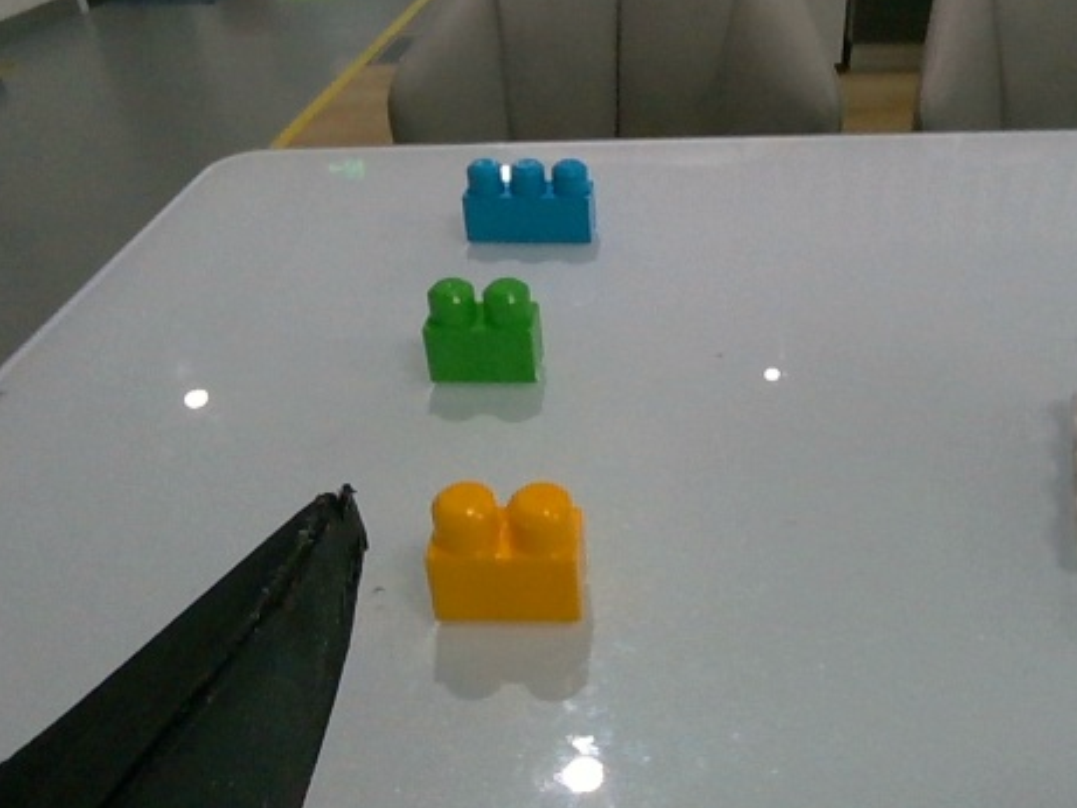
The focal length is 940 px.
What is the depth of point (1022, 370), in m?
0.55
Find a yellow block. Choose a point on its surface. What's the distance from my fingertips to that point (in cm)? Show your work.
Where the fingertips would meet: at (709, 478), depth ≈ 10.2 cm
Yellow block: at (501, 561), depth ≈ 38.1 cm
Ahead = object depth - fingertip depth = 38.1 - 10.2 = 27.9 cm
Right of the fingertips ≈ -6.1 cm
Down from the fingertips ≈ 9.3 cm
Total distance = sqrt(ahead^2 + right^2 + down^2) = sqrt(27.9^2 + (-6.1)^2 + 9.3^2) = 30.0 cm
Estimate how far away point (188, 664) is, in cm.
7.3
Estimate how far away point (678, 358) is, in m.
0.57
